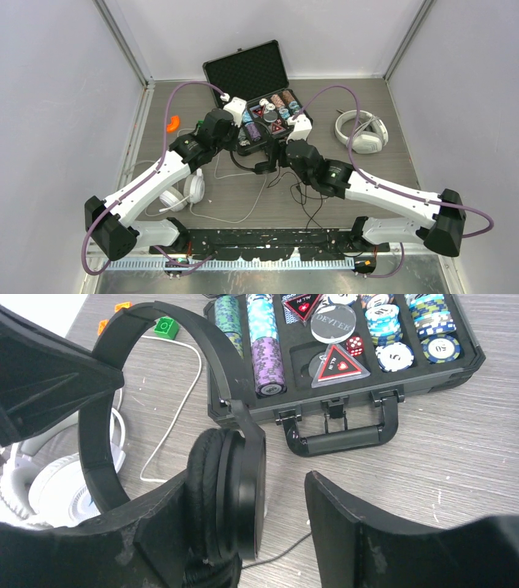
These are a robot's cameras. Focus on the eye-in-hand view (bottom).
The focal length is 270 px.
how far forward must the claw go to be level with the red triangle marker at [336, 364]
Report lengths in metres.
0.210 metres
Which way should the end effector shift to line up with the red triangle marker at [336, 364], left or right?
right
